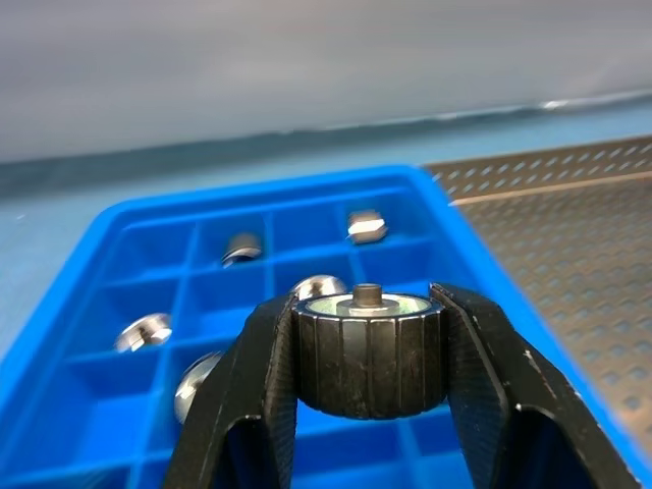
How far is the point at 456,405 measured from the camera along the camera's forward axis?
0.261 ft

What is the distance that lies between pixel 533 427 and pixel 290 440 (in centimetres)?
4.2

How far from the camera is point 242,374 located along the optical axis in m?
0.066

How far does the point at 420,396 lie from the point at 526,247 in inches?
12.74

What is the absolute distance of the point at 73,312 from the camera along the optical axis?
22.4cm

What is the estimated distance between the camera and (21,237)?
434mm

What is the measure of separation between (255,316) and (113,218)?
251 mm

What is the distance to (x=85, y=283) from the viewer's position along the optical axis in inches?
9.46

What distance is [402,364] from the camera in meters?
0.077

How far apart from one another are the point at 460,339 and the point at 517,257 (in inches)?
12.00

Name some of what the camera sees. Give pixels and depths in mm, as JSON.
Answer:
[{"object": "dark ribbed roller", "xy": [369, 351], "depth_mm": 76}]

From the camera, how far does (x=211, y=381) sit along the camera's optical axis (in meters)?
0.066

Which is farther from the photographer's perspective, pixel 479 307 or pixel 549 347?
pixel 549 347

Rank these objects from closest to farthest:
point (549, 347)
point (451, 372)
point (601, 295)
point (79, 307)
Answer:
1. point (451, 372)
2. point (549, 347)
3. point (79, 307)
4. point (601, 295)

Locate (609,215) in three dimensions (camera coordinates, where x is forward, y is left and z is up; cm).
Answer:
(39.0, -27.0, 3.1)

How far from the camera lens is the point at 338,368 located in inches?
3.05

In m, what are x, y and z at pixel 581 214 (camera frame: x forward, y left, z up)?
(0.394, -0.245, 0.033)

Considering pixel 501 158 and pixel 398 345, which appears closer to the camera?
pixel 398 345
